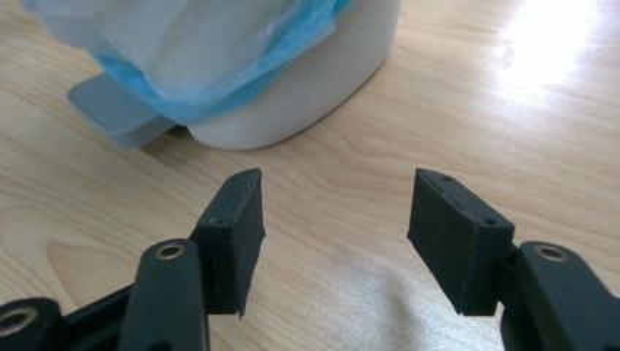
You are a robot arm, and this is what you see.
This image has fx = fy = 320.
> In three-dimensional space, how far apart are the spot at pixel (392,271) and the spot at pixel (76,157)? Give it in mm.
188
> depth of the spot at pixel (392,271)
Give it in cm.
13.1
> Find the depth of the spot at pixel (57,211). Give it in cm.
16.3
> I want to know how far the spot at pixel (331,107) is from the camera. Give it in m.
0.188
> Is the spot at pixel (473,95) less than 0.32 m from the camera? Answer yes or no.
yes
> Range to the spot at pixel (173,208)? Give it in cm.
15.9
